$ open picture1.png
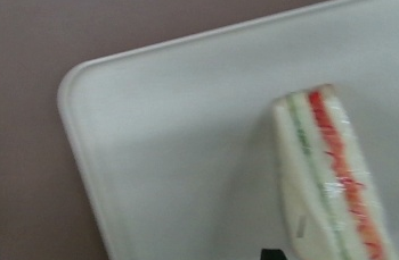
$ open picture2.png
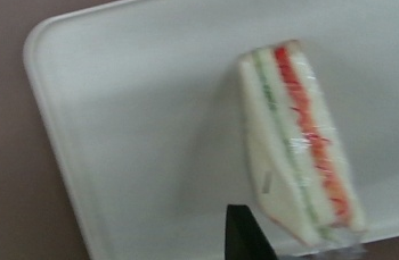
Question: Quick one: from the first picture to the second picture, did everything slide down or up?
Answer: Up.

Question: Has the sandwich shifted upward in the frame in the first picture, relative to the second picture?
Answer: No.

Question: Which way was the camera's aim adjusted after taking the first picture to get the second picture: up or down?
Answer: Down.

